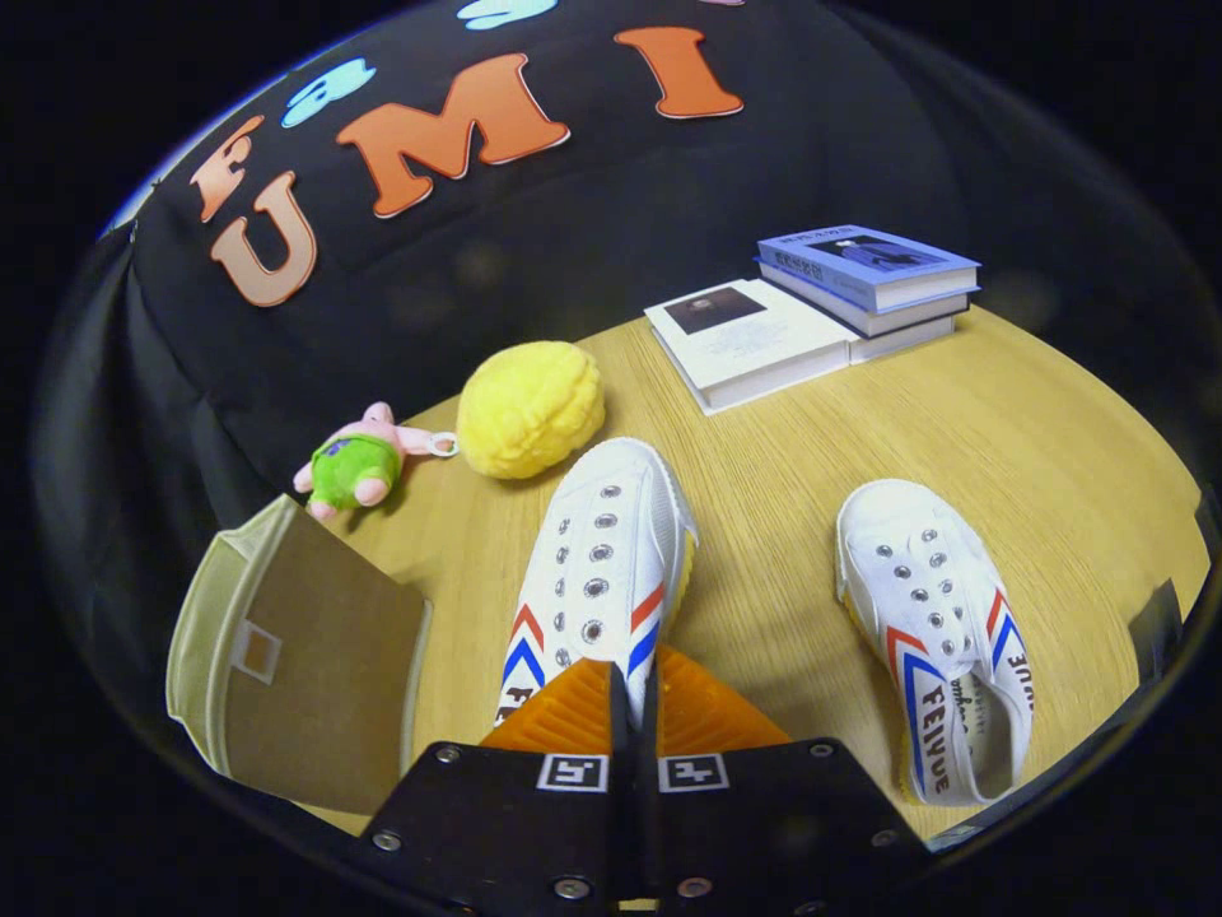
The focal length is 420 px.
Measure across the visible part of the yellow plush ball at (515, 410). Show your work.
Real size ≈ 13.5 cm
Endpoints: (457, 417), (603, 402)
Apparent size = √((603 - 457)² + (417 - 402)²) = 147 px
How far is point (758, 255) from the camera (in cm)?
60.7
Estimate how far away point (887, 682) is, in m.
0.169
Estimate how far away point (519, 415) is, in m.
0.337
